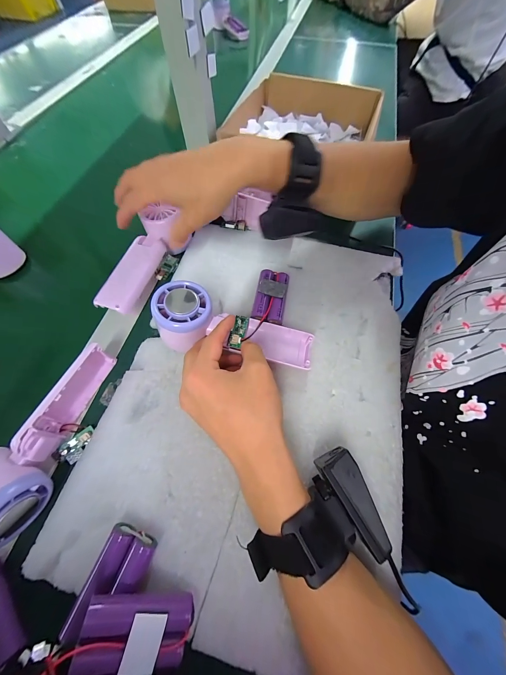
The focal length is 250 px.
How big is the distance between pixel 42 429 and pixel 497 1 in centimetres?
148.4

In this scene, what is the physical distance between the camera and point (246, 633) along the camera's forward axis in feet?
0.58

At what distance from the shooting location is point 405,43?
40.16 inches

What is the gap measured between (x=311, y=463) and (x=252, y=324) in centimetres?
14.8

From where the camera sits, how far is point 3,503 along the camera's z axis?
0.18m

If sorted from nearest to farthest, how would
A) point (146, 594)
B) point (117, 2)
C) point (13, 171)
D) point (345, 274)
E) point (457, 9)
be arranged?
point (146, 594)
point (345, 274)
point (13, 171)
point (457, 9)
point (117, 2)

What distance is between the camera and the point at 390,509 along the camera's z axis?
0.21m

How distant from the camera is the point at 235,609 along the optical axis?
0.596 feet

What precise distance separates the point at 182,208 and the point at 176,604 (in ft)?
1.06

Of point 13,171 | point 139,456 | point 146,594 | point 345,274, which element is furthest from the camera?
point 13,171

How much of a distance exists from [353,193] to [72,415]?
37.7 centimetres

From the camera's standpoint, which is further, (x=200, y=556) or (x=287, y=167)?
(x=287, y=167)

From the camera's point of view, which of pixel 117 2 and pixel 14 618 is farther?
pixel 117 2

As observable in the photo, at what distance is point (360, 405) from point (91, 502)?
25.7 centimetres

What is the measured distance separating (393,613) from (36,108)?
93.7 centimetres

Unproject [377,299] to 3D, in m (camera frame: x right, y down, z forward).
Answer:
(0.152, -0.047, 0.304)

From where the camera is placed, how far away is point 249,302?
30.7 centimetres

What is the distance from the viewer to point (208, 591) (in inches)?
7.41

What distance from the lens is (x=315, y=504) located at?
17.0 cm

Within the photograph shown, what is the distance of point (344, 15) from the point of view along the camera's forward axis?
0.82 m

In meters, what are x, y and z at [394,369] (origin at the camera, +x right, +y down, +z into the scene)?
(0.149, 0.034, 0.262)

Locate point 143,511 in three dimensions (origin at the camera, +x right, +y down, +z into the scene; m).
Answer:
(-0.091, 0.145, 0.208)

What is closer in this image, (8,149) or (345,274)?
(345,274)
